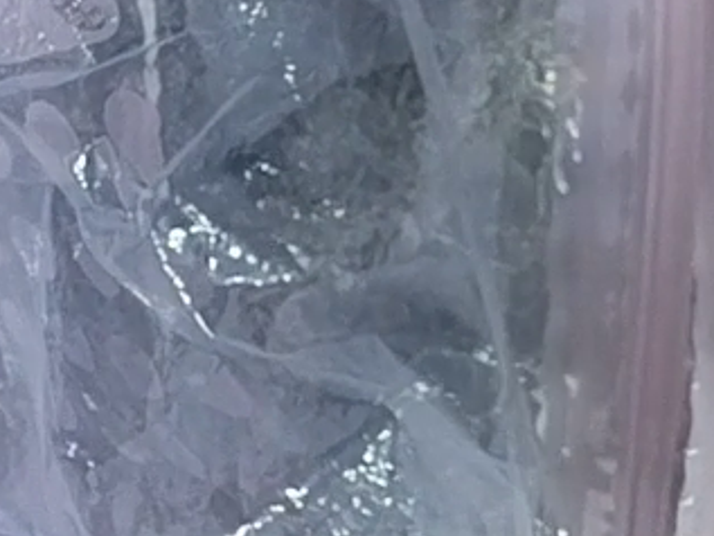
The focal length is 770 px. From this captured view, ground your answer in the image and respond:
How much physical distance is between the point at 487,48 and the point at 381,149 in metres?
0.032

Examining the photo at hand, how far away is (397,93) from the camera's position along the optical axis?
0.142m

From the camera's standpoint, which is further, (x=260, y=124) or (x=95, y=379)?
(x=95, y=379)

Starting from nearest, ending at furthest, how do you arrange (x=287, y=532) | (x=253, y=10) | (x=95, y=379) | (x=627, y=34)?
(x=627, y=34)
(x=253, y=10)
(x=287, y=532)
(x=95, y=379)

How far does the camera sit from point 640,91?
110 millimetres

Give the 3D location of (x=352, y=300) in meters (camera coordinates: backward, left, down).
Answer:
(-0.172, 0.001, 0.007)

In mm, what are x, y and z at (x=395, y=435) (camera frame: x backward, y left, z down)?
(-181, -9, 40)

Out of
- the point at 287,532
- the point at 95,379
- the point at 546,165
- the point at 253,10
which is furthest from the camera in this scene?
the point at 95,379

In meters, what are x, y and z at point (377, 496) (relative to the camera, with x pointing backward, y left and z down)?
(-0.193, -0.005, 0.059)

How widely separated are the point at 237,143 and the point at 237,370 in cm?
6.3

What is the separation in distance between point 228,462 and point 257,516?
0.062 ft

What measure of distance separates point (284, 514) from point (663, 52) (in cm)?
16.4

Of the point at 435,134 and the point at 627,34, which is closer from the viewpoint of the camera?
the point at 627,34

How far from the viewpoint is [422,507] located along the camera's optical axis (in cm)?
18.7

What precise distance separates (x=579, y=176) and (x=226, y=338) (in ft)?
0.354

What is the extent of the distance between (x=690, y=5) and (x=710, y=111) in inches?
0.67

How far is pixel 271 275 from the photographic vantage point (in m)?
0.182

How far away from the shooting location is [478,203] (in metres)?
0.143

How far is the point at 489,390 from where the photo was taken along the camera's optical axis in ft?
0.525

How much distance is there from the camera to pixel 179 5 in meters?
0.163

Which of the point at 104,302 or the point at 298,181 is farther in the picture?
the point at 104,302

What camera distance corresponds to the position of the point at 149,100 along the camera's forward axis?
0.181 m

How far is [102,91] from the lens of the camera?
188 millimetres
